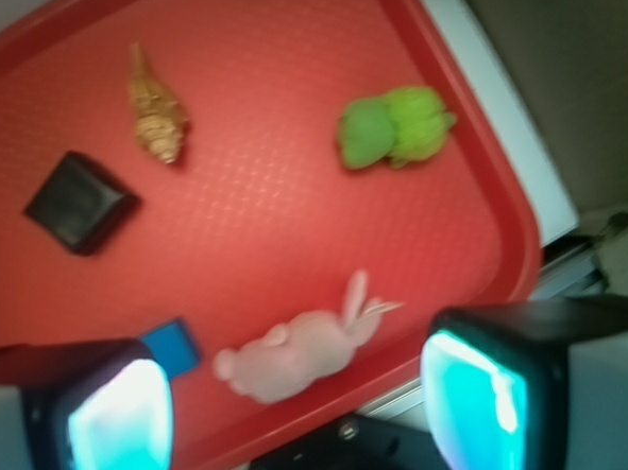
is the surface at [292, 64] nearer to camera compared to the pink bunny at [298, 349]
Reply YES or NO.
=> NO
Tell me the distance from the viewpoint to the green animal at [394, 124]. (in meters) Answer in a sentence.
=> The camera is separated from the green animal at [394, 124] by 0.191 m.
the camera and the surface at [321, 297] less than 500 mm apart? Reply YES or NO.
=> YES
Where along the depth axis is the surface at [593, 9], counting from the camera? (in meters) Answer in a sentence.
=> Looking through the camera, the surface at [593, 9] is about 0.163 m away.
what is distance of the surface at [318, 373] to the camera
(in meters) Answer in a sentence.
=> The camera is separated from the surface at [318, 373] by 0.185 m.
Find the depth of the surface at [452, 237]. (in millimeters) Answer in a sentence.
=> The surface at [452, 237] lies at roughly 225 mm from the camera.
